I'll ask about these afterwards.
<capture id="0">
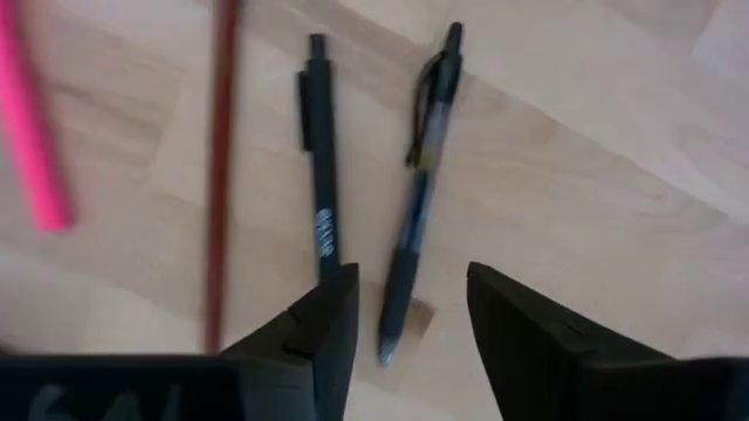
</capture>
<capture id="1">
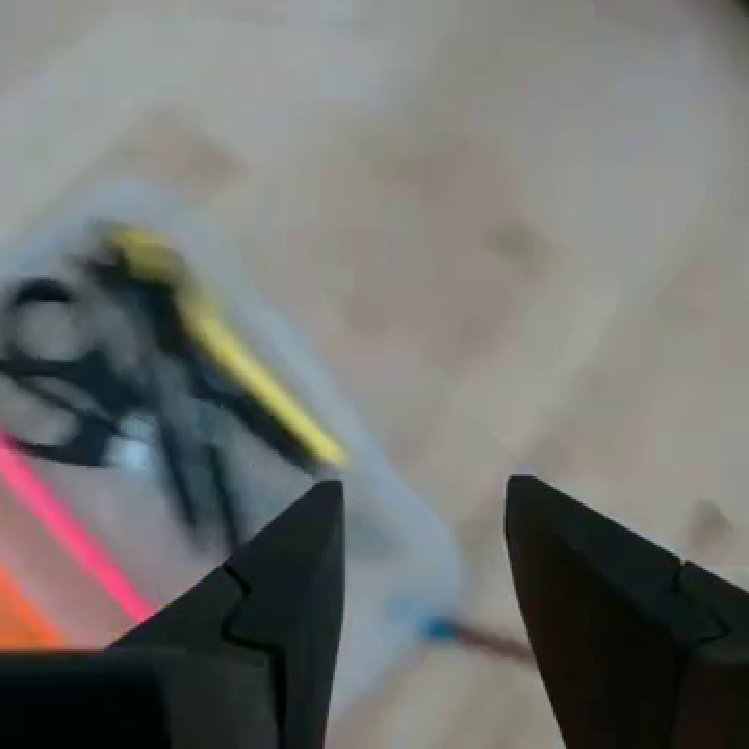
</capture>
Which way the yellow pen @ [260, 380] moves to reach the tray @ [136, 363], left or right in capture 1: left.
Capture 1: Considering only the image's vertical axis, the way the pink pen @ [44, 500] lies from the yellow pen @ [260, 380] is down.
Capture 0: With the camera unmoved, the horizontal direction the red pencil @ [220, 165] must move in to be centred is right.
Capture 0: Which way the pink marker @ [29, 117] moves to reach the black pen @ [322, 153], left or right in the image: right.
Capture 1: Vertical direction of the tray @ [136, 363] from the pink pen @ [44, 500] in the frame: up
